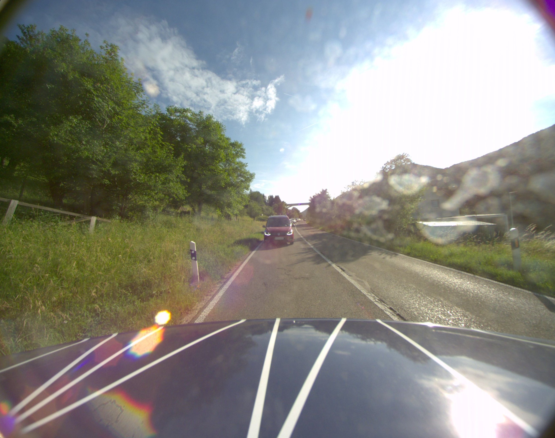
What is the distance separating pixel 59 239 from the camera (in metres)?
4.97

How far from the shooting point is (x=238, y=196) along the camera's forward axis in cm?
2205

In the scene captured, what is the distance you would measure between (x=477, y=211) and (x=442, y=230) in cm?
3699

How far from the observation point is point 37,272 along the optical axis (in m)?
3.44

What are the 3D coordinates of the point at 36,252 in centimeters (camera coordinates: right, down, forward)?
(-527, 68, 424)

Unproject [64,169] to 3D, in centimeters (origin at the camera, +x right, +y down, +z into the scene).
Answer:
(-798, -193, 727)

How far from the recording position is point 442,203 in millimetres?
29464

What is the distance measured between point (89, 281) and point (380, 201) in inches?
581

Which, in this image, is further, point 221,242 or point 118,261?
point 221,242

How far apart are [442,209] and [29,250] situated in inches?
1551

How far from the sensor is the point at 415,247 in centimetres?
814

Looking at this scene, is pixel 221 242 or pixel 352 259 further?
pixel 221 242

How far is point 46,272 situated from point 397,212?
53.5 feet

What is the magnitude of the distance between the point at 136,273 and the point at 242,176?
1771 centimetres

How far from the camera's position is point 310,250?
10.0m

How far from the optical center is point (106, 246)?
5.81 m

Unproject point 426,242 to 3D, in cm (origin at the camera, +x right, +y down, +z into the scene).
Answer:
(765, 111, 1009)

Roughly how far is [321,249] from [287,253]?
72.4 inches

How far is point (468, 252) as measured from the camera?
7589 mm

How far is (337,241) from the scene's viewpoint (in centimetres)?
1290

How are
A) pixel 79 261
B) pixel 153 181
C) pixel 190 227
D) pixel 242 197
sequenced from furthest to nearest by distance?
pixel 242 197 → pixel 190 227 → pixel 153 181 → pixel 79 261

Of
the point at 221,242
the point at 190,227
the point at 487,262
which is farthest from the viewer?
the point at 190,227

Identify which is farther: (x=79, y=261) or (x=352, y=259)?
(x=352, y=259)
